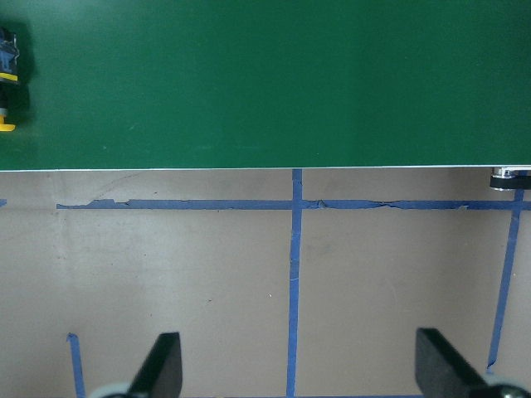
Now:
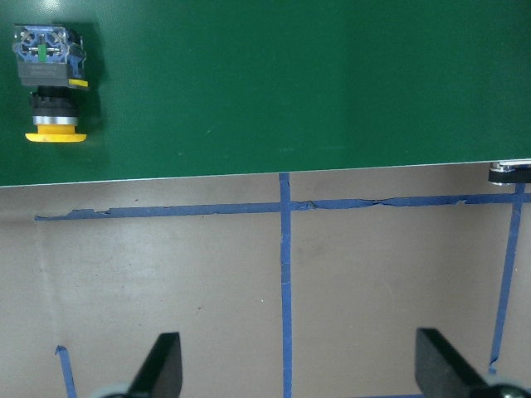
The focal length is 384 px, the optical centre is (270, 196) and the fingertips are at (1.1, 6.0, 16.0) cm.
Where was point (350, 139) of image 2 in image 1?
[358, 138]
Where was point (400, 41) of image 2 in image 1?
[407, 46]
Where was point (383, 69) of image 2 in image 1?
[391, 72]
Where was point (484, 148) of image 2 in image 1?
[486, 152]
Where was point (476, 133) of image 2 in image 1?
[479, 137]
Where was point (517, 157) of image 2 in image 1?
[516, 163]
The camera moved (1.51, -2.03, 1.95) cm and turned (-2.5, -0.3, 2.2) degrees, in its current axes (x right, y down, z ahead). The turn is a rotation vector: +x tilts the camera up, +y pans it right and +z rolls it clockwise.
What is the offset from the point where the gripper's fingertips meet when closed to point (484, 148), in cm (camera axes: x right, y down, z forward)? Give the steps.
Same point in image 1: (486, 152)
Lens distortion: small
With the camera's turn undone = (486, 152) rotated by (2.5, 0.3, -2.2) degrees = (488, 126)
Shift in y = 126 - 148 = -22 px
Pixels from centre = 126 - 196 = -70 px
Depth = (focal length * move down - pixels from centre * move ahead) / shift = (384 * (-2.03) - (-70) * 1.95) / (-22) = (-779.52 - (-136.5)) / (-22) = -643.02 / (-22) = 29.2 cm
Right of the camera = (x - centre x) * depth / focal length = (484 - 270) * 29.2 / 384 = 16.3 cm
Down from the camera = (y - centre y) * depth / focal length = (148 - 196) * 29.2 / 384 = -3.6 cm
Offset = (right, down, depth) - fingertips = (16.3, -3.6, 29.2) - (1.1, 6.0, 16.0) = (15.2, -9.6, 13.2) cm
Between the fingers? no
